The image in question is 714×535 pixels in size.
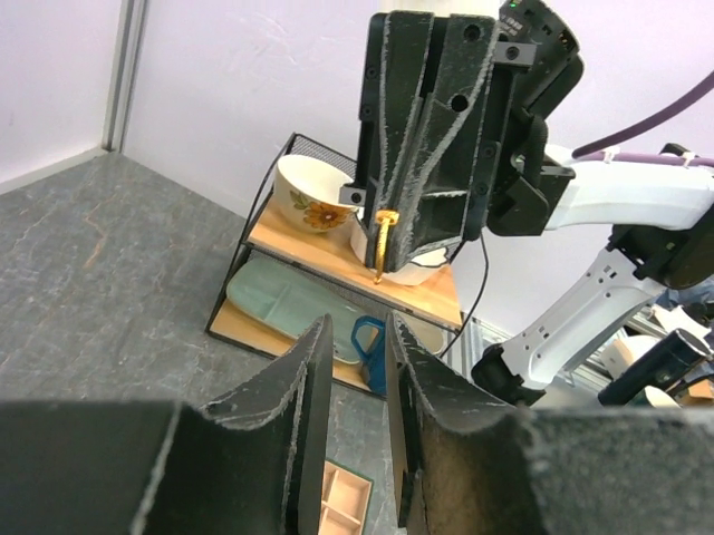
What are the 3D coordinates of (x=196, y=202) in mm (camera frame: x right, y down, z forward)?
(-305, -122, 801)

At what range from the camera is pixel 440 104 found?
0.605 feet

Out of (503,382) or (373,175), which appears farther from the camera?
(503,382)

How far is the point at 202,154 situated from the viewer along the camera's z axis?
2.739ft

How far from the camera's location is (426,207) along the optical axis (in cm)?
20.4

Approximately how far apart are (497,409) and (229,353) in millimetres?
546

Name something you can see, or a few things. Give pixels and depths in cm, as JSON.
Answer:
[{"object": "blue mug", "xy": [368, 340], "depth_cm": 60.6}]

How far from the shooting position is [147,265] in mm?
626

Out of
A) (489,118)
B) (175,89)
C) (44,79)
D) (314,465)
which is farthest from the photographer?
(175,89)

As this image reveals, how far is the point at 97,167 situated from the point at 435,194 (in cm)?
75.1

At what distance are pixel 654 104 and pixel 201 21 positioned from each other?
740mm

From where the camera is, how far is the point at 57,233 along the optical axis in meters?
0.596

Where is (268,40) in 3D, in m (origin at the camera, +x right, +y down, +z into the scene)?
(-0.157, -0.378, 0.720)

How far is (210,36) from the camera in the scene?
0.728 metres

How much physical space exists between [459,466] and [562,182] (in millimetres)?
323

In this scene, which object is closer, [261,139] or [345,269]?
[345,269]

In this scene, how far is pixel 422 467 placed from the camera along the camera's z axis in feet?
0.234

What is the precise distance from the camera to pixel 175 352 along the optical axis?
0.537m
